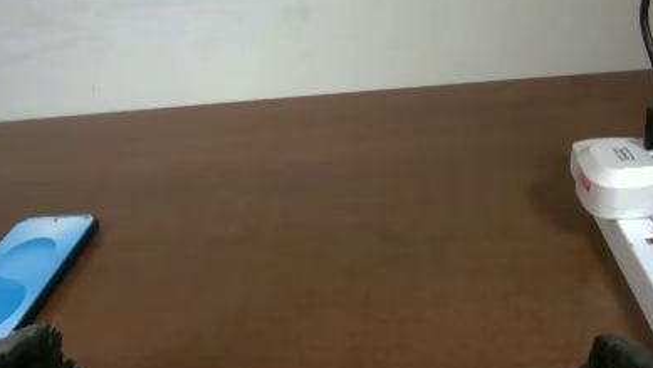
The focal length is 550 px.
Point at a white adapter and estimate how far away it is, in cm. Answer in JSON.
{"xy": [637, 182], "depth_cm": 32.6}
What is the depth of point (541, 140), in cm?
48.9
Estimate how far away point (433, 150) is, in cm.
49.4
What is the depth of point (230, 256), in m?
0.397
